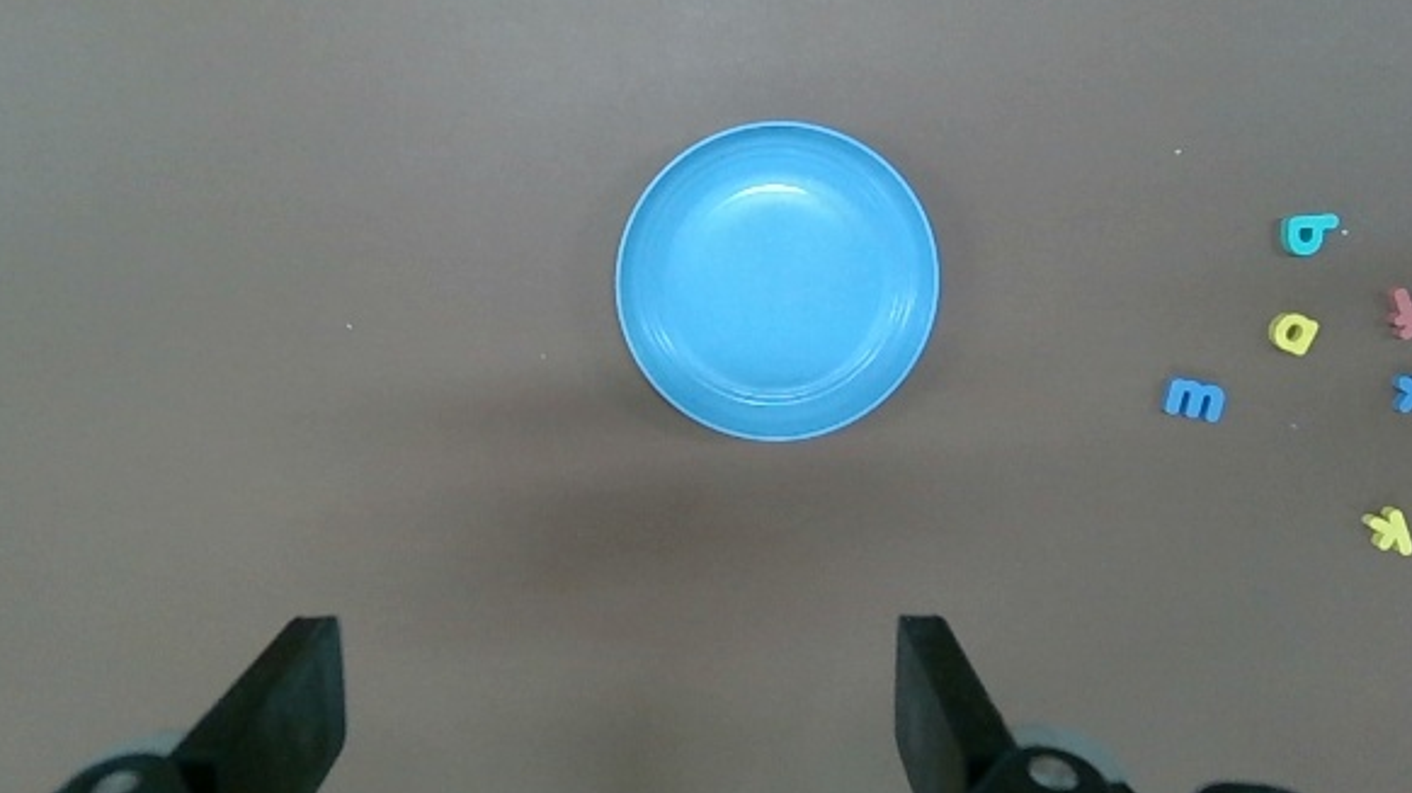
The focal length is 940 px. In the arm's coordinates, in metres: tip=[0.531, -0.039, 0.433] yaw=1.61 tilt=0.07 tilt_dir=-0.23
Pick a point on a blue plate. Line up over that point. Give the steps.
Blue plate: at (779, 258)
Spot straight below the gripper: (679, 274)
Offset right in the image ≈ 0.063 m
Offset up in the image ≈ 0.009 m
Image right, in the arm's axes = (cos(yaw), sin(yaw)) = (cos(1.61), sin(1.61)) = (-0.039, 0.999)
Image up, in the arm's axes = (-sin(yaw), cos(yaw)) = (-0.999, -0.039)
Move = offset right · image right + offset up · image up = 0.063 · (-0.039, 0.999) + 0.009 · (-0.999, -0.039) = (-0.011, 0.063) m
New position = tip + move = (0.531, -0.039) + (-0.011, 0.063) = (0.520, 0.024) m
Distance to move = √((-0.011)² + 0.063²) = 0.064 m
Lined up to begin with (within 0.02 m)? 0.064 ≥ 0.02, so no
